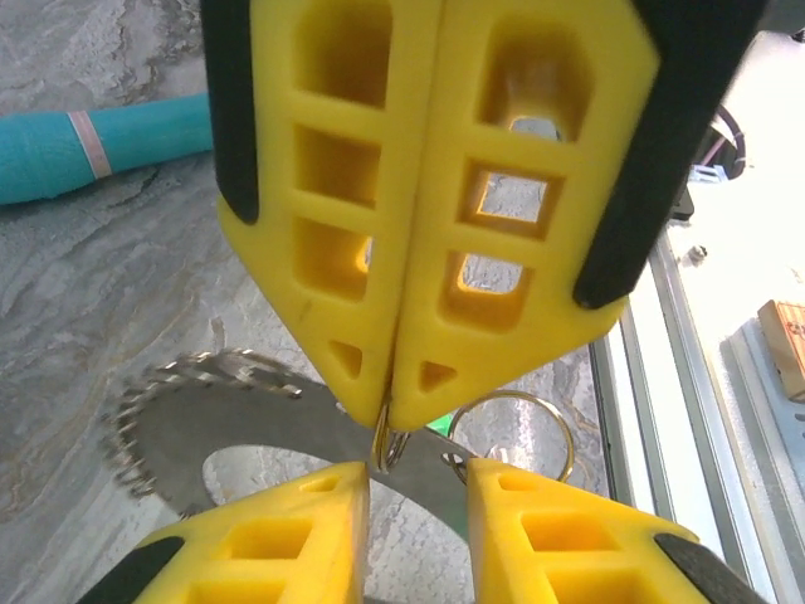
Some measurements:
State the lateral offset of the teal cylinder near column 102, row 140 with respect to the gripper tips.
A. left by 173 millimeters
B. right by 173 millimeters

A

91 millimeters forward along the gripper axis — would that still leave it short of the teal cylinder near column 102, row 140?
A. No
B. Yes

B

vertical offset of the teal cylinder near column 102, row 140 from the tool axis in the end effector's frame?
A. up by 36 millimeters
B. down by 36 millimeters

A

